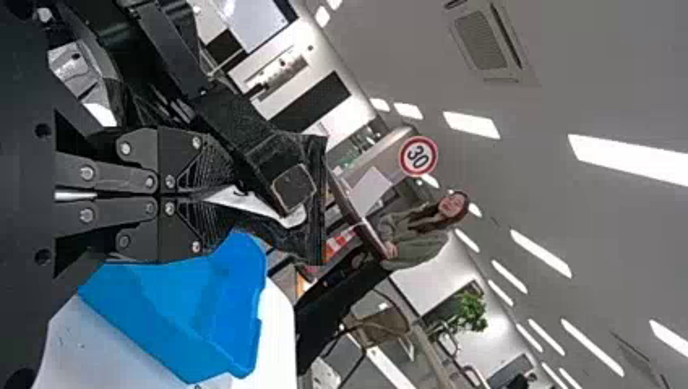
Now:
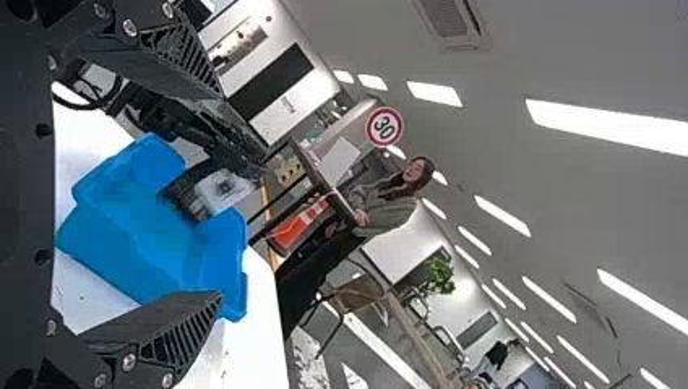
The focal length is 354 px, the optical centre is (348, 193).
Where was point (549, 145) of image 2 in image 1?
[593, 182]
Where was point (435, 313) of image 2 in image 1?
[465, 351]
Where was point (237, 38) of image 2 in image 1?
[279, 65]
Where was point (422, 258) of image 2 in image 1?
[452, 291]
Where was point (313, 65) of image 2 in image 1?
[350, 92]
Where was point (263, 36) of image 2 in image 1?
[304, 64]
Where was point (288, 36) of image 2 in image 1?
[327, 64]
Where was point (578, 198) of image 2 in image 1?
[626, 240]
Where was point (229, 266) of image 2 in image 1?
[244, 309]
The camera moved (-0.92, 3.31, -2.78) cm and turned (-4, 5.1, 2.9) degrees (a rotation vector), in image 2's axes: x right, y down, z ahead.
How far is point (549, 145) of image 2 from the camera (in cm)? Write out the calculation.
In image 1: (593, 182)
Lens distortion: small
With the camera's turn undone = (593, 182) rotated by (4, -5.1, -2.9) degrees = (549, 147)
Shift in y = 147 − 145 = 2 px, too small to triangulate
Estimated depth ≈ 324.7 cm
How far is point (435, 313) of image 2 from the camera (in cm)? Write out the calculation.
In image 1: (465, 351)
Lens distortion: small
With the camera's turn undone = (465, 351) rotated by (4, -5.1, -2.9) degrees = (435, 314)
Shift in y = 314 − 313 = 1 px, too small to triangulate
Estimated depth ≈ 765.4 cm
